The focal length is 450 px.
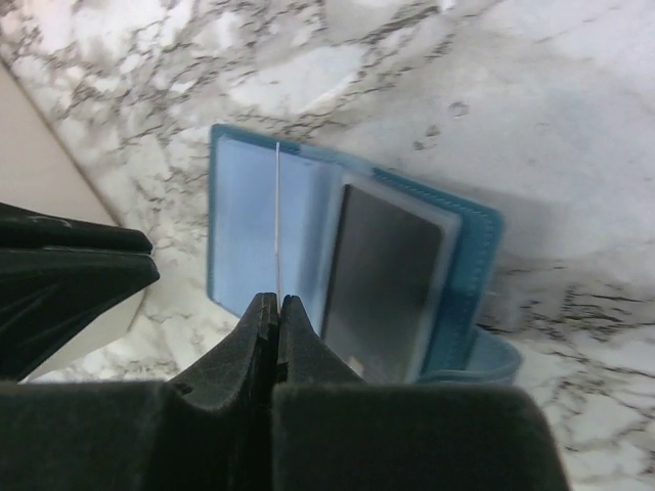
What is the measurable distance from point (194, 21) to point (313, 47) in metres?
0.076

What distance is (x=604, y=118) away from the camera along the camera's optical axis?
0.138 metres

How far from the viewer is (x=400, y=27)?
0.542ft

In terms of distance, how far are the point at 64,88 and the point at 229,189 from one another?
184 millimetres

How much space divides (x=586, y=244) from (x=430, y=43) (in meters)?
0.087

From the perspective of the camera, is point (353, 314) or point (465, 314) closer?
point (465, 314)

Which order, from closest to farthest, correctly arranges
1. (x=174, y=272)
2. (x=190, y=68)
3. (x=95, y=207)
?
(x=190, y=68) < (x=174, y=272) < (x=95, y=207)

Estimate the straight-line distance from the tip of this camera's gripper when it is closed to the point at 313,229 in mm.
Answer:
56

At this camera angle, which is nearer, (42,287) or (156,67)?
(42,287)

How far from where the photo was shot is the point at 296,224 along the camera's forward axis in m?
0.201

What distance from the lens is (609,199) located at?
14.3 centimetres

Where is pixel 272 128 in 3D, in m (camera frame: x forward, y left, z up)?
(0.209, 0.026, 0.055)

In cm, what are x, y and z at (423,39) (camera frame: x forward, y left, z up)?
(16.2, -3.4, 7.4)

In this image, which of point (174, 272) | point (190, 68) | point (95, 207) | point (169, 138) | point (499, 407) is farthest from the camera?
point (95, 207)

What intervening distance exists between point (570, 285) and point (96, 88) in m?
0.291

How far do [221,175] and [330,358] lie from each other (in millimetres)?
152

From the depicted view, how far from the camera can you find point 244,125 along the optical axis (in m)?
0.219

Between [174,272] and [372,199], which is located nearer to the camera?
[372,199]

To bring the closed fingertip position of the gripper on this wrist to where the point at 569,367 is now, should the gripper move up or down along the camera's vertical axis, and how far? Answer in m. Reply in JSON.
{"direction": "down", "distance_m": 0.024}

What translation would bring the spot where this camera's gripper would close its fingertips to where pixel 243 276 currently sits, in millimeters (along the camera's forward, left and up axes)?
(83, 29, 3)

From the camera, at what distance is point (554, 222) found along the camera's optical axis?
0.502 feet

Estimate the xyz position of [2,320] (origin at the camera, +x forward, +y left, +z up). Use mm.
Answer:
(151, 117, -27)

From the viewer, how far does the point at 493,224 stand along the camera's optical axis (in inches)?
5.29

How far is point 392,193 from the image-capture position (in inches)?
6.25

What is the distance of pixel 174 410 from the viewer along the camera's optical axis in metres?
0.036

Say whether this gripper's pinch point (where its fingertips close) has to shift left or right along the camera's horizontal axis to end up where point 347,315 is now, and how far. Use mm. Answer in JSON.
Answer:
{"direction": "right", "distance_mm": 24}

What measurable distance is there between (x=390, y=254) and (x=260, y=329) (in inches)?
2.74
